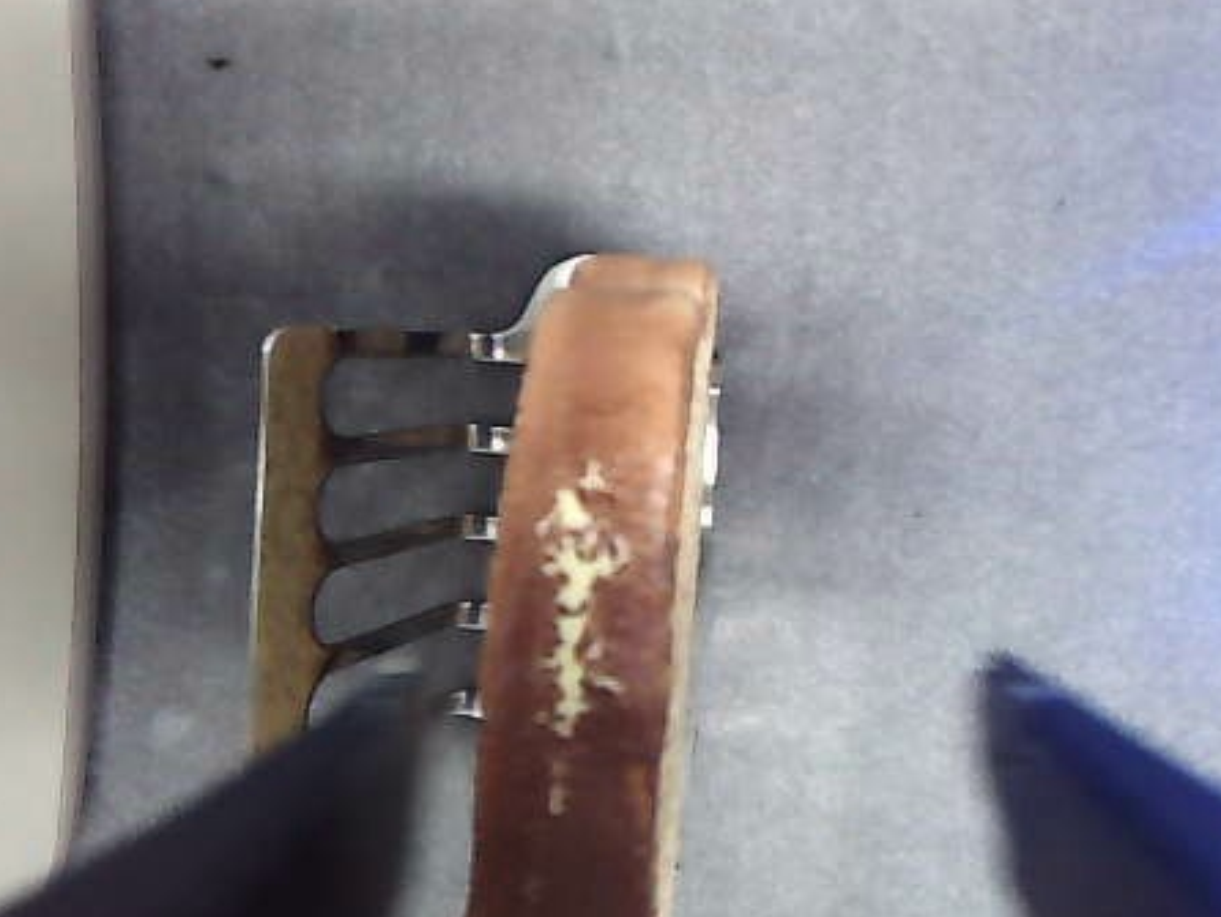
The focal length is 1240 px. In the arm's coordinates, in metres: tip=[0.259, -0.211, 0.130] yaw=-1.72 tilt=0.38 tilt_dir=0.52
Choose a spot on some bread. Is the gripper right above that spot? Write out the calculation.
Bread: at (584, 663)
Spot straight below the gripper: (704, 698)
Gap right in the picture ~ -0.005 m
Gap up in the picture ~ 0.009 m
Picture right, in the arm's axes = (cos(yaw), sin(yaw)) = (cos(-1.72), sin(-1.72)) = (-0.149, -0.989)
Picture up, in the arm's axes = (-sin(yaw), cos(yaw)) = (0.989, -0.149)
Move = gap right * picture right + gap up * picture up = -0.005 * (-0.149, -0.989) + 0.009 * (0.989, -0.149) = (0.010, 0.004) m
Goal = tip + move = (0.259, -0.211) + (0.010, 0.004) = (0.269, -0.207) m
Length of the move = sqrt(0.010**2 + 0.004**2) = 0.011 m
Lined up (within 0.02 m)? 0.011 < 0.02, so yes
